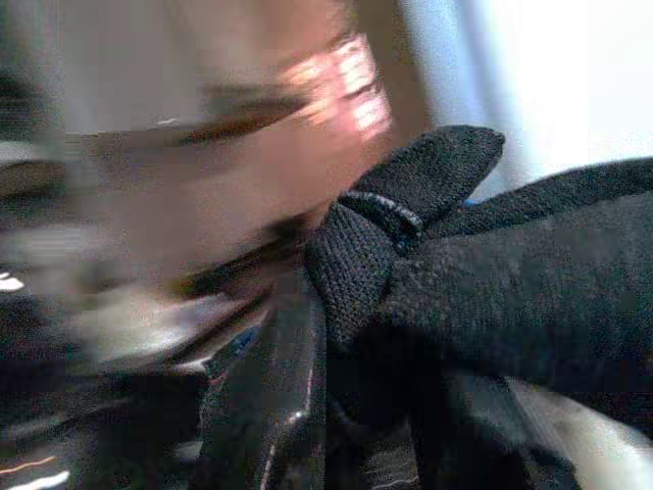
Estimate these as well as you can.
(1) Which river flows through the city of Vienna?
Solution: The Danube
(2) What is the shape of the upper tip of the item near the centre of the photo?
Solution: It tapers to a blunt, rounded point.
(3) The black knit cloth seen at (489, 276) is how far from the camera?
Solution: ~6.3 cm
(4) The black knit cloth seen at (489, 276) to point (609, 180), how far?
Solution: ~3.6 cm
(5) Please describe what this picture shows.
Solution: The picture shows a close view of black textile material beside a dark, glossy gripper-like part, against a heavily motion-blurred background with a bright area at the upper right.
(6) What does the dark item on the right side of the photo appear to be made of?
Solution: It appears to be made of a knitted or woven fabric.
